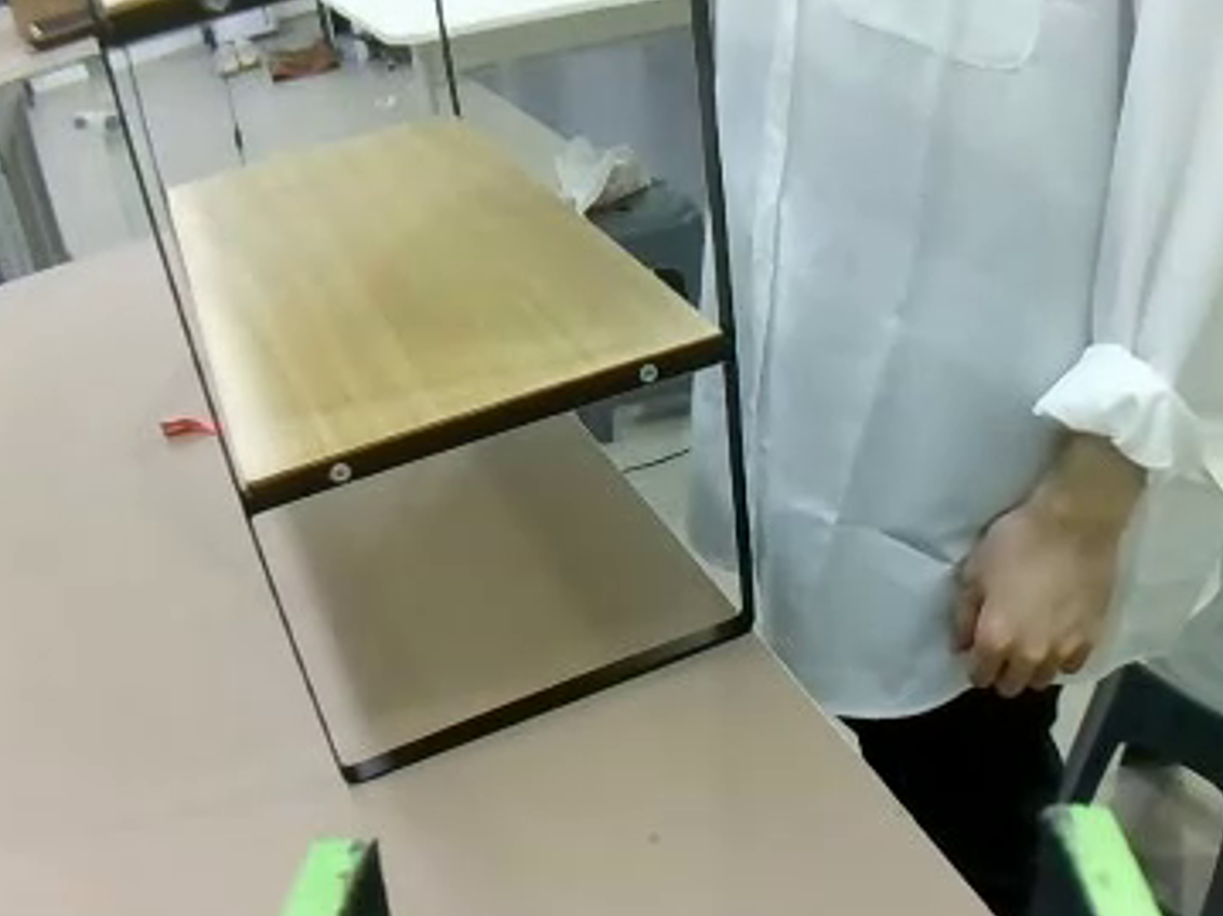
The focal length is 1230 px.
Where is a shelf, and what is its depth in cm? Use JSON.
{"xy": [410, 284], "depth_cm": 56.5}
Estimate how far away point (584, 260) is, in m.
0.567
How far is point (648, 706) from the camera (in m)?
0.552
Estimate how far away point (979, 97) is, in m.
0.561
